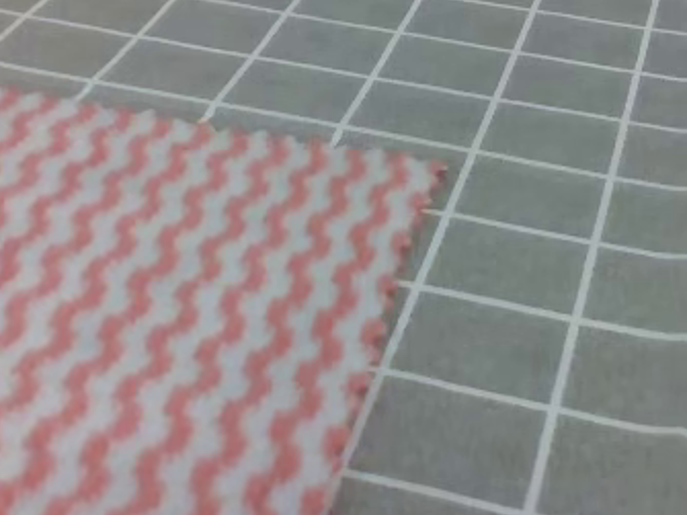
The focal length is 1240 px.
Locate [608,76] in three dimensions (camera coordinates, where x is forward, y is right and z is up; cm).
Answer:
(48.0, 10.2, 6.9)

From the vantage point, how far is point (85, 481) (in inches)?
11.95

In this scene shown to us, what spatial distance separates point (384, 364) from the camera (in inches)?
13.43

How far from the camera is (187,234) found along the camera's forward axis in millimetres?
386

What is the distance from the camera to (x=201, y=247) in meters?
0.38

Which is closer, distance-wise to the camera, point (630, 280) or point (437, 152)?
point (630, 280)

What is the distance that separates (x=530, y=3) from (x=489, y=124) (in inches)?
4.05

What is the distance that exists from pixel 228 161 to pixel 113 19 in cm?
11.7

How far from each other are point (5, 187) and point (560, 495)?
0.21 meters

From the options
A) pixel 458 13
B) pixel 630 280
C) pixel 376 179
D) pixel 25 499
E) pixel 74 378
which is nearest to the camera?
pixel 25 499

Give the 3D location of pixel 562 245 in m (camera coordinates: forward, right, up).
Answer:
(0.390, 0.069, 0.004)

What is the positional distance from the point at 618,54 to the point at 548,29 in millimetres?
32

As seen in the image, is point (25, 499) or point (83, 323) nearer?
point (25, 499)

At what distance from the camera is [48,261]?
37.4 centimetres

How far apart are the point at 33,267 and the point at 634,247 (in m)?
0.18

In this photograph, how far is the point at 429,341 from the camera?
0.35 m

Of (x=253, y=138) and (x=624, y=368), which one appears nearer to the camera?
(x=624, y=368)

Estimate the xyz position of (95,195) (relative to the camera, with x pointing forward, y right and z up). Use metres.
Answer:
(0.402, -0.079, 0.020)

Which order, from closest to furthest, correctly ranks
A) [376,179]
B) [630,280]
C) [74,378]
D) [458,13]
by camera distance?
[74,378] → [630,280] → [376,179] → [458,13]

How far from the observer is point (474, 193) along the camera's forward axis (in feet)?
1.35

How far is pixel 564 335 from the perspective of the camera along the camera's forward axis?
0.35 meters

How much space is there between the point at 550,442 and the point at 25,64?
0.850 ft

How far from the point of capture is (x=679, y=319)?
36.2 centimetres
